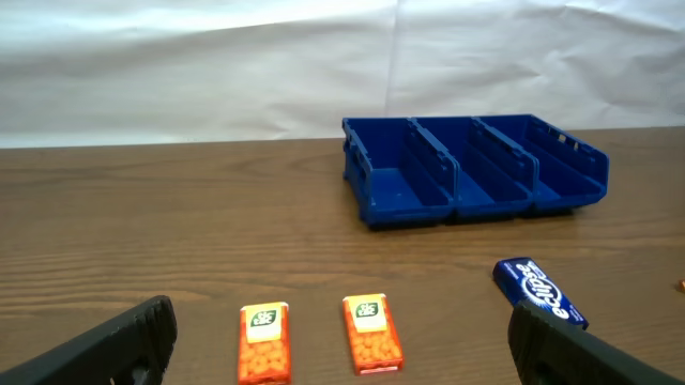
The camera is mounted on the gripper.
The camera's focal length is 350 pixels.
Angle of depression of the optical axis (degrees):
32
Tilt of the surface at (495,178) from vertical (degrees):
1
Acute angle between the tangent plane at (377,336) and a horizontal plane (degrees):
5
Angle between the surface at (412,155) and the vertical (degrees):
4
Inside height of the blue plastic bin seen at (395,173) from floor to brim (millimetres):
77
